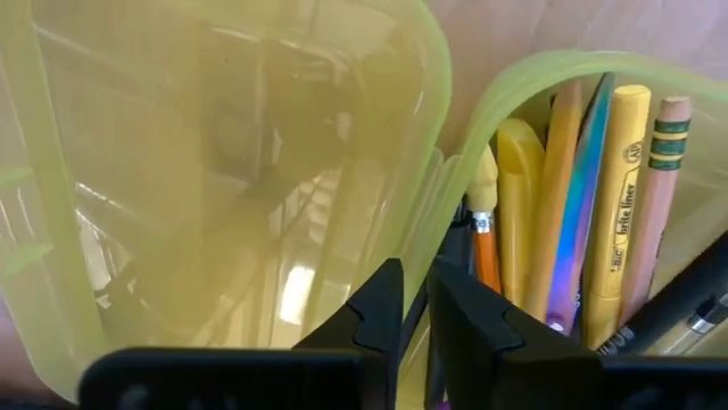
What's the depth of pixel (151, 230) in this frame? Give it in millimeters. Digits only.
144
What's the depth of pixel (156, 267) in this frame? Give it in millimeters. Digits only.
154
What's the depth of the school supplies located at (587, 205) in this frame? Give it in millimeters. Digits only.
109
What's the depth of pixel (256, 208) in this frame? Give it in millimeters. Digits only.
138
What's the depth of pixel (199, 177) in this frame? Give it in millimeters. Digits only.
132
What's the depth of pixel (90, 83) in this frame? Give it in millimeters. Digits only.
116
